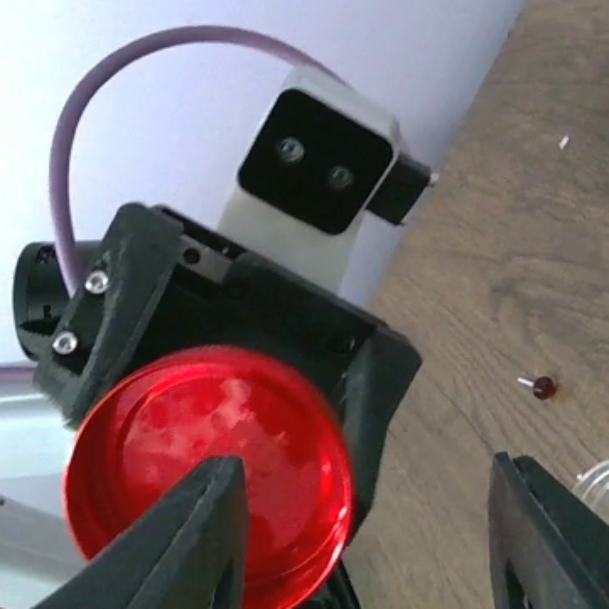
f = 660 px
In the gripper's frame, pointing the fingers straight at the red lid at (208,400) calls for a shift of 3.6 centimeters to the left and 2.1 centimeters down.
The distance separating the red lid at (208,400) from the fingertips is 6.4 centimeters.
